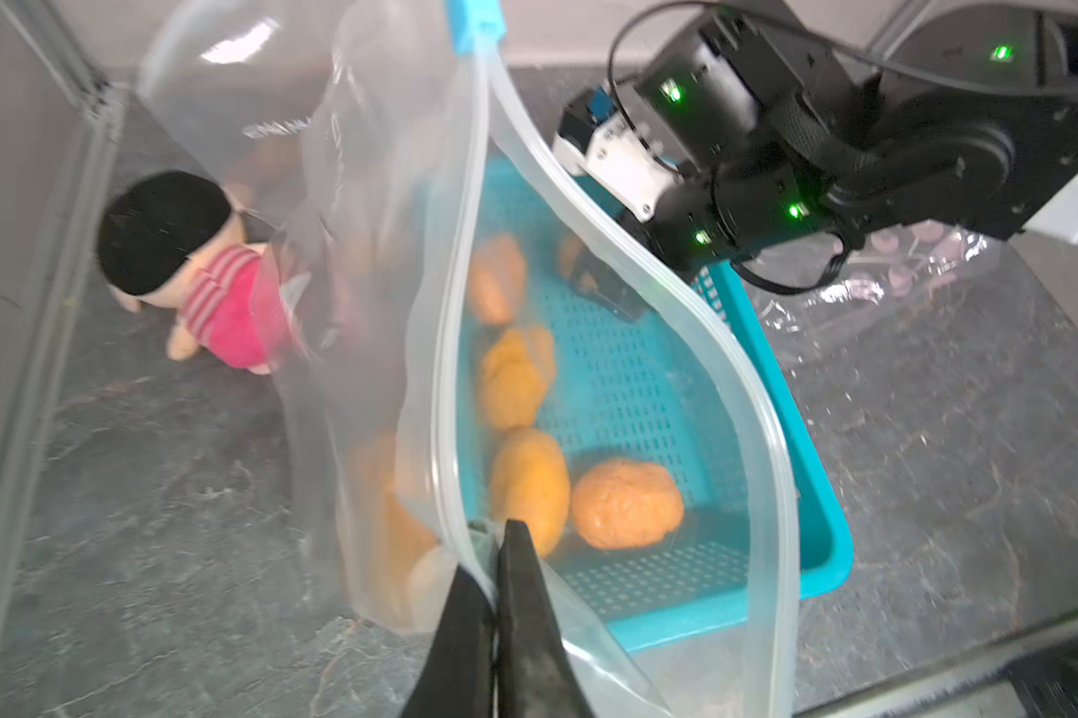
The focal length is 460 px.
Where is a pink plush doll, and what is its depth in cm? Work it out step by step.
Position in the image: (175, 258)
Edges: (181, 171), (184, 358)
Span in pixels = √((184 − 181)² + (358 − 171)²) = 187 px
Real span ≈ 15.5 cm
Distance = focal length × real span ÷ span in pixels = 460 × 15.5 ÷ 187 = 38.1 cm
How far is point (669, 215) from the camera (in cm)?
30.6
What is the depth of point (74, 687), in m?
0.311
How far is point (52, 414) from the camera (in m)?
0.386
